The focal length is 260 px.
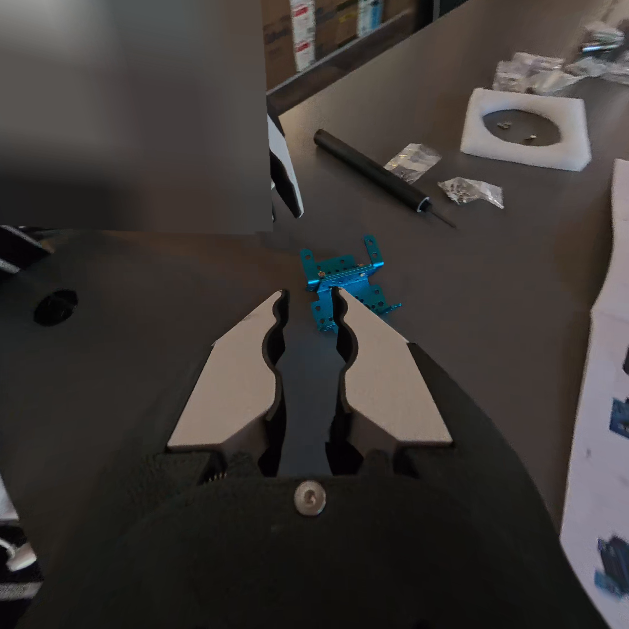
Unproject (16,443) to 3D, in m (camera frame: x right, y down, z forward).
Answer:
(-0.198, 0.086, 0.175)

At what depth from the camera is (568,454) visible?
0.519ft

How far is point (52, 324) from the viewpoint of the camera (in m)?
0.215

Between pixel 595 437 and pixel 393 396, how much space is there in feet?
0.588

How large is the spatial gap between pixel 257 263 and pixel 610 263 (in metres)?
0.295

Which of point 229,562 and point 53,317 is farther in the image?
point 53,317

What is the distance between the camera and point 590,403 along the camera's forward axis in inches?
6.66

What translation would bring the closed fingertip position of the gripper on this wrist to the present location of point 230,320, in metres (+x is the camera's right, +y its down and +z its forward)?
(-0.065, 0.018, 0.057)

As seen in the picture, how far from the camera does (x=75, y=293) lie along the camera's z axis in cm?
22.9

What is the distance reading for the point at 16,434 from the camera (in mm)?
178

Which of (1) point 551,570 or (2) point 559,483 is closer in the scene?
(1) point 551,570

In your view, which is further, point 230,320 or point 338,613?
point 230,320

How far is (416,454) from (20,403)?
10.49 inches

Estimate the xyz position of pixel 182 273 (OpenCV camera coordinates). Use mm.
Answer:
(-117, -36, 234)

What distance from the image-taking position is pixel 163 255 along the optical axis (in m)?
0.244

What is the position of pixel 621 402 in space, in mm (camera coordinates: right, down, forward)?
(196, 56, 168)

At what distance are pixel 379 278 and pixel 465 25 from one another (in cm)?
54.3

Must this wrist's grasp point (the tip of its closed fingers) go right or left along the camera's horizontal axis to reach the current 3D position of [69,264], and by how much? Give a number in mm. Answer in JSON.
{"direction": "left", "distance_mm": 225}

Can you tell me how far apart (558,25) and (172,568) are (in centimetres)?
75.7

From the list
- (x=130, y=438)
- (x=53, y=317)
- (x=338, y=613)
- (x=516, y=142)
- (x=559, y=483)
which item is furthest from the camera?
(x=516, y=142)

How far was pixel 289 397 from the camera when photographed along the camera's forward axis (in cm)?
18.2

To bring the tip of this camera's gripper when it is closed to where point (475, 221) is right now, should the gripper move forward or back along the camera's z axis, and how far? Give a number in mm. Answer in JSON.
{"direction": "forward", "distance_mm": 92}

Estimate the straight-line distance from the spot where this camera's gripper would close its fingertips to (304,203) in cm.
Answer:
15.1

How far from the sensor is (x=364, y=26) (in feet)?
9.455

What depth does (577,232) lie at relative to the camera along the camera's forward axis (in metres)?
0.233

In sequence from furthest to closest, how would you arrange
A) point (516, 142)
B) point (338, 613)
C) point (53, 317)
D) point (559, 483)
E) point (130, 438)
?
point (516, 142), point (53, 317), point (559, 483), point (130, 438), point (338, 613)

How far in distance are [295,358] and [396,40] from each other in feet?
13.630
